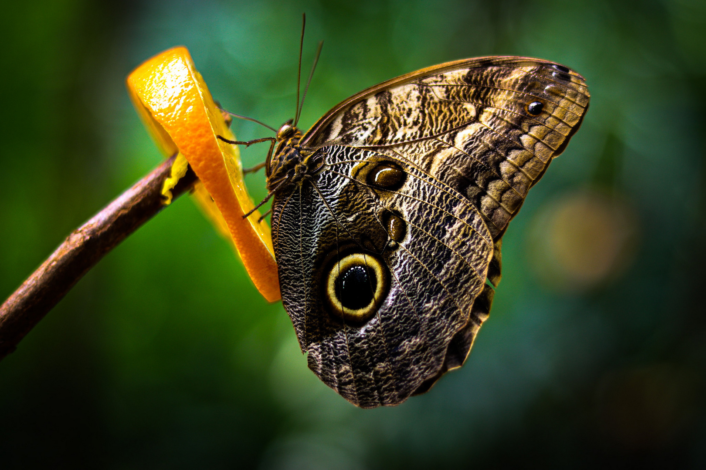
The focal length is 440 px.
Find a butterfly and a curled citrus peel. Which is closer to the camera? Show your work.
Butterfly: pixel (412, 214), depth ≈ 10.9 cm
Curled citrus peel: pixel (205, 155), depth ≈ 8.8 cm
Comparison: 8.8 < 10.9
Closer: curled citrus peel
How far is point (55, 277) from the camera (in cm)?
9.0
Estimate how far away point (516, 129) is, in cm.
10.6
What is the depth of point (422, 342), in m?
0.106
